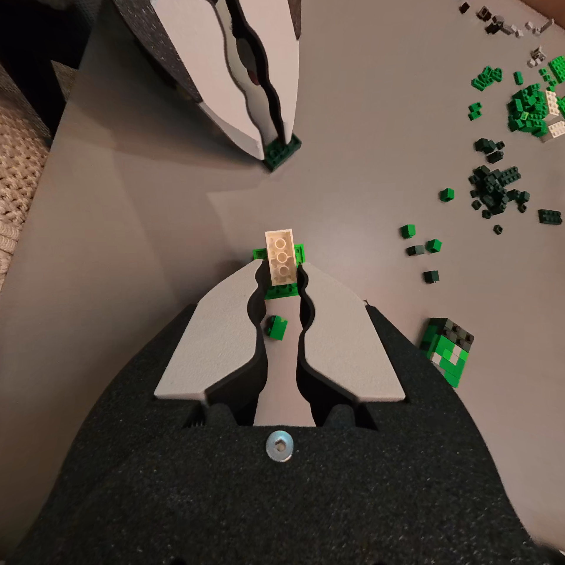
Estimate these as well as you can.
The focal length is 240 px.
- farther from camera: the spot at pixel column 234, row 297 or the spot at pixel column 376, row 348?
- The spot at pixel column 234, row 297
- Is the spot at pixel column 85, row 255 or the spot at pixel column 362, row 135 the nearer one?
- The spot at pixel column 85, row 255
- How far is the spot at pixel column 462, row 76 from where the picture was taken in centimeters?
- 27.3 centimeters
- Work out how far the spot at pixel column 322, row 321 is from the camera's viewpoint. (Unit: centimeters)
- 8.6 centimeters
